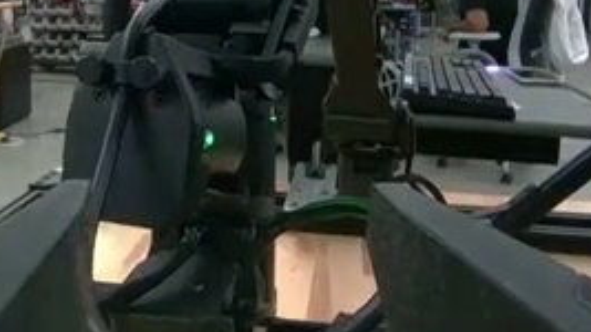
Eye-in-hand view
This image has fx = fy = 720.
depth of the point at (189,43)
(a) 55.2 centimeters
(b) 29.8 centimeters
(b)

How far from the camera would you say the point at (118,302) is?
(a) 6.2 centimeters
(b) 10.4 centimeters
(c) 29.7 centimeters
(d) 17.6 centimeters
(c)

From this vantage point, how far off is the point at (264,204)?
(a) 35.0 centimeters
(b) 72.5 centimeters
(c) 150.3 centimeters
(a)

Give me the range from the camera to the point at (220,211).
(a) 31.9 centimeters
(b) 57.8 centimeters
(a)

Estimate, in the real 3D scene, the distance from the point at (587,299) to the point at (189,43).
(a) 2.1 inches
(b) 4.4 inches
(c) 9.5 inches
(c)

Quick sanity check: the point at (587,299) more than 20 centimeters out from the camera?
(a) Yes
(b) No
(b)

